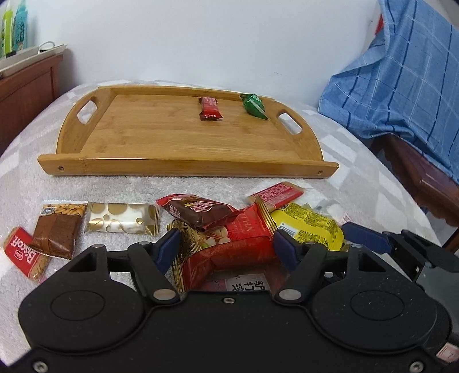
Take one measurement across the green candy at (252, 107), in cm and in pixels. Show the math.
Actual span ≈ 3.4 cm
Edges: (245, 110), (262, 103)
Apparent span = √((262 - 245)² + (110 - 103)²) = 18 px
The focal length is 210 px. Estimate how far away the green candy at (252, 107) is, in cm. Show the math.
Depth = focal length × actual span / apparent span = 210 × 3.4 / 18 = 39.7 cm
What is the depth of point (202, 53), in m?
0.564
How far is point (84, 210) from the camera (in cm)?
16.6
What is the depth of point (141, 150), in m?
0.238
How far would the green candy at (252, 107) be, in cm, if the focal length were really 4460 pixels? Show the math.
Depth = focal length × actual span / apparent span = 4460 × 3.4 / 18 = 842.4 cm
